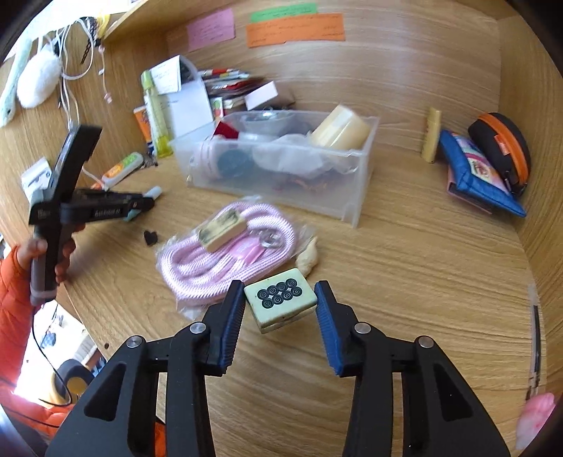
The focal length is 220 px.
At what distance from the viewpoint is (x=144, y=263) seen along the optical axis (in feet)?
0.637

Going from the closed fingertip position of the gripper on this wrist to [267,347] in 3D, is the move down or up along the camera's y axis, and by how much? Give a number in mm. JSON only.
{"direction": "down", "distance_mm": 37}

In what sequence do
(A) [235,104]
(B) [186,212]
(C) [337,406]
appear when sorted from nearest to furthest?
(C) [337,406] < (B) [186,212] < (A) [235,104]

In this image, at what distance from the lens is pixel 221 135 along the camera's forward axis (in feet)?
1.084

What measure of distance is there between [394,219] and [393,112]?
26.3 cm

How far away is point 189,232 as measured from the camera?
225mm

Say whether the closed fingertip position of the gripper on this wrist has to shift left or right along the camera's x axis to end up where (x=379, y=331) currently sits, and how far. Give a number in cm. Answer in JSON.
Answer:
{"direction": "right", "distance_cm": 3.9}

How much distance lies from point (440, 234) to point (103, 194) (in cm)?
42.3

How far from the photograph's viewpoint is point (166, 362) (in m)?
0.064

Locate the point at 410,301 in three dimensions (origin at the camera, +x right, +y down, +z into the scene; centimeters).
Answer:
(10.1, 5.2, 13.9)

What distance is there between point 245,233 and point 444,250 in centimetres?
19.3

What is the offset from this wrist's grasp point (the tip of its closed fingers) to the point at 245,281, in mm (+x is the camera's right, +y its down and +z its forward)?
(-24, -3, 22)

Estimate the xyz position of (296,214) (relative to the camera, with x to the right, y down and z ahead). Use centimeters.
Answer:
(1.9, -2.1, 23.0)

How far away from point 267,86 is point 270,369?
422 millimetres

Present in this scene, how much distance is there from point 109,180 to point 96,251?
23.2cm

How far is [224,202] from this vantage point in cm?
26.2

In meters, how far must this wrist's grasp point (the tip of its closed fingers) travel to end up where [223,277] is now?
0.048

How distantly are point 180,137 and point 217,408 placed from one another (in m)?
0.322

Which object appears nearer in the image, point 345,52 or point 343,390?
point 343,390

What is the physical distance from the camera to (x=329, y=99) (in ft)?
1.200

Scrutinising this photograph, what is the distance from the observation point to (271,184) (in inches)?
8.99

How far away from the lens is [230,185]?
0.856 feet

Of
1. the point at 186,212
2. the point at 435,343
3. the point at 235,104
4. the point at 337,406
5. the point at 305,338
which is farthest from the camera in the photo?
the point at 235,104

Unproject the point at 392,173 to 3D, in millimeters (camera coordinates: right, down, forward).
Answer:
(171, -90, 285)

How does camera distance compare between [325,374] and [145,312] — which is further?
[145,312]

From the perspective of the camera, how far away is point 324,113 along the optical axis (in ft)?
0.934

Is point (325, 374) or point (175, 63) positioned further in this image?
point (175, 63)
